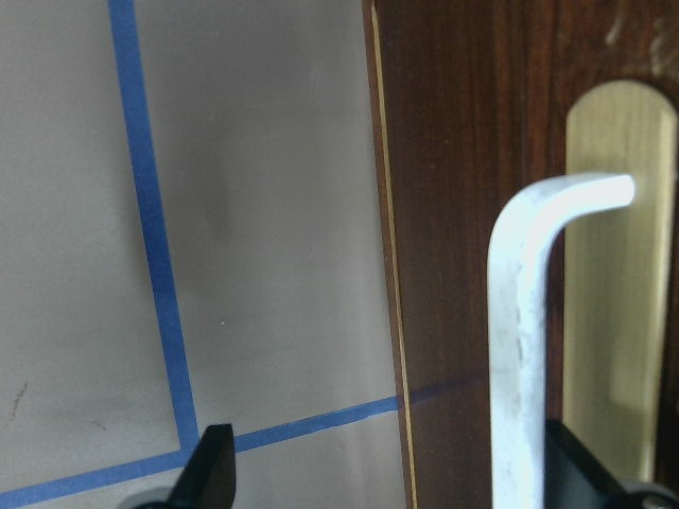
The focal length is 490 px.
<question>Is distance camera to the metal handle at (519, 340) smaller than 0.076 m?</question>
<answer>no</answer>
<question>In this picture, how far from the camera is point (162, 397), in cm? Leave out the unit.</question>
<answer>24.9</answer>
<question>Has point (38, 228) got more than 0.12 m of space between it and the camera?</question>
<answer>yes</answer>
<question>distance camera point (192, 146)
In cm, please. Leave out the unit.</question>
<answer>23.0</answer>
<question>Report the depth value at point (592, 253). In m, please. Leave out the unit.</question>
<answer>0.126</answer>
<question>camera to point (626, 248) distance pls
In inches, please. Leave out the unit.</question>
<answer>4.5</answer>
